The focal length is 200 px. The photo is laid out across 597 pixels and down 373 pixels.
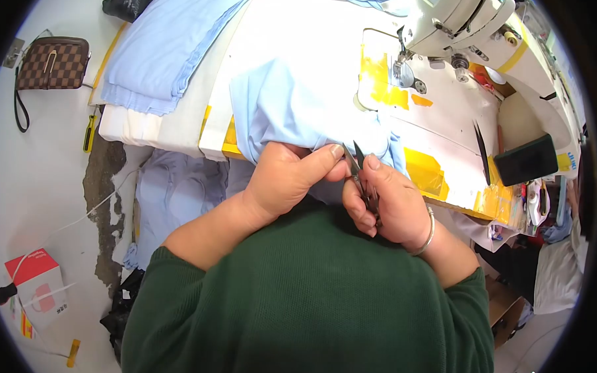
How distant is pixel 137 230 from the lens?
575mm

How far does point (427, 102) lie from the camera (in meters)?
0.268

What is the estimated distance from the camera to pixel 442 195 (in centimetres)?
27.0

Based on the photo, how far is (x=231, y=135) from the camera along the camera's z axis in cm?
27.0

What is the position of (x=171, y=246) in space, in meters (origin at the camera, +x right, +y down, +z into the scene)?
(-0.179, 0.086, 0.238)

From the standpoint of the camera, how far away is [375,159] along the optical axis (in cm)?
17.7

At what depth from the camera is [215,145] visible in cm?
26.9

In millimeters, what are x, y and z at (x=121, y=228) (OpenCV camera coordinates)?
(-646, 153, 518)

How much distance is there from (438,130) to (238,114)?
0.320 m

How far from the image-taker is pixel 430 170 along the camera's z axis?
0.268 metres

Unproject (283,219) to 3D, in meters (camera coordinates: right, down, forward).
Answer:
(-0.018, 0.041, 0.246)

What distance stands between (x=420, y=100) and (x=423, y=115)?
27 millimetres

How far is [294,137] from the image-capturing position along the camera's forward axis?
18.7 centimetres

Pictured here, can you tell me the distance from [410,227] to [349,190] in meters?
0.075

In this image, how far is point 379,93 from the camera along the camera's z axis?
0.885ft

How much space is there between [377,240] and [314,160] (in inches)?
4.70
